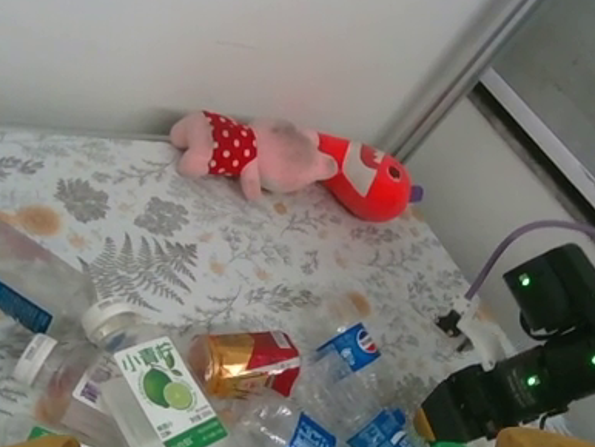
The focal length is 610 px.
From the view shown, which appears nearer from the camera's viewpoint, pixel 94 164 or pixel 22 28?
pixel 22 28

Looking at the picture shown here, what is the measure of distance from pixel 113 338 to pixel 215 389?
0.360 ft

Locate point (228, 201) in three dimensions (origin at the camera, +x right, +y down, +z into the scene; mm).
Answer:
(-88, -28, 769)

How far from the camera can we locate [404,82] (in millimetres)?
1033

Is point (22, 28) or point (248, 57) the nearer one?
point (22, 28)

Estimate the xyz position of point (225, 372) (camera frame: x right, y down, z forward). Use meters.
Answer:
(-0.063, 0.129, 0.523)

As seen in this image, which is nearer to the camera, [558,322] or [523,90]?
[558,322]

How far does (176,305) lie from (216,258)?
93 millimetres

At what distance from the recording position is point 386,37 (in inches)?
36.07

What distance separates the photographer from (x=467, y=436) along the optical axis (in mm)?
560

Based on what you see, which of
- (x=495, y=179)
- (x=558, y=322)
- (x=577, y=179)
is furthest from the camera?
(x=495, y=179)

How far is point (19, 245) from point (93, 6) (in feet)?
0.938

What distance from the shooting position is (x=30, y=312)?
0.483 metres

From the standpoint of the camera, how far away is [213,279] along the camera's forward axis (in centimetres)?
66.2

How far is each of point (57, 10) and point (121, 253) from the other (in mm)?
262

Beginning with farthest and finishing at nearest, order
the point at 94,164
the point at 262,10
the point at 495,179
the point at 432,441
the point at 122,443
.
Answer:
1. the point at 495,179
2. the point at 262,10
3. the point at 94,164
4. the point at 432,441
5. the point at 122,443

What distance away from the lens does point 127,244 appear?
0.631m

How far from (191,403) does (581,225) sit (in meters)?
0.711

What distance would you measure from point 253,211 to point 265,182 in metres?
0.042

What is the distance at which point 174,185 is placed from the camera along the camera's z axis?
0.732 metres

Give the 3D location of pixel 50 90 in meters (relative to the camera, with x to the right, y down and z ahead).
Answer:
(-0.287, -0.154, 0.694)

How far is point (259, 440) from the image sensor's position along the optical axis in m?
0.512

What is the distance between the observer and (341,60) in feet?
2.979
